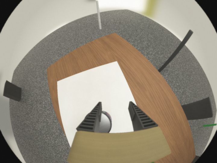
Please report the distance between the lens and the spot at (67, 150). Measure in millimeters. ~763 millimeters.
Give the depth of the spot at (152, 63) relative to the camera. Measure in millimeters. ~1383 millimeters.
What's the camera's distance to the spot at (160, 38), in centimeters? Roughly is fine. ~182 centimeters.
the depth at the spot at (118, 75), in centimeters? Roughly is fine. ~33 centimeters.
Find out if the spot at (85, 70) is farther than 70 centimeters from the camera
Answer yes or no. No.
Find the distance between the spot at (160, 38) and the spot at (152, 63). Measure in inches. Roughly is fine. ~58 inches.
